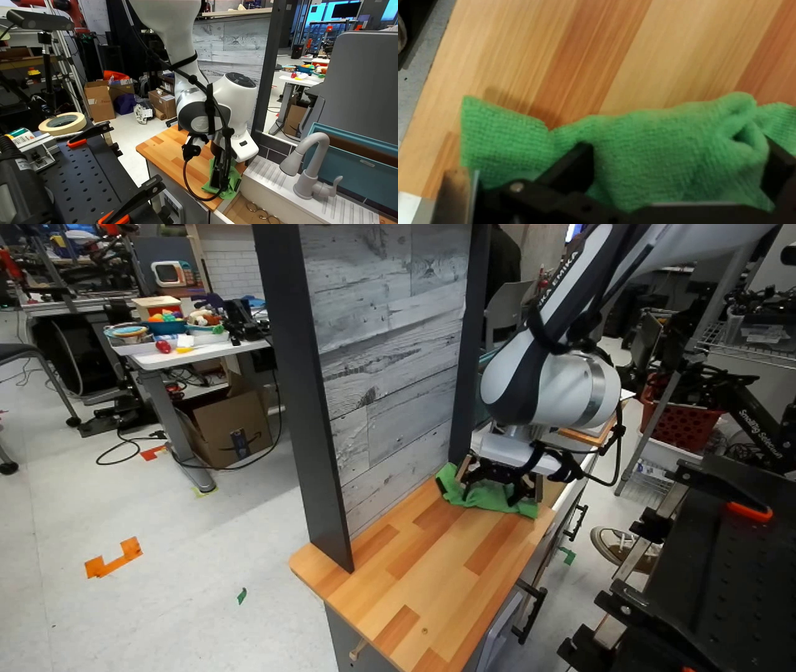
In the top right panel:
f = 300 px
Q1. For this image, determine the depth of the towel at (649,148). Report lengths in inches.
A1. 5.0

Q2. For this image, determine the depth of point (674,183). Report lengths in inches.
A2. 5.0

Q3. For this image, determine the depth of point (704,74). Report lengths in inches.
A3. 5.7

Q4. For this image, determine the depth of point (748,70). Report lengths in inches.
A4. 5.8

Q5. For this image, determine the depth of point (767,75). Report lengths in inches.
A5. 5.8

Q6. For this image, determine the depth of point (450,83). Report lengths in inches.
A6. 5.4

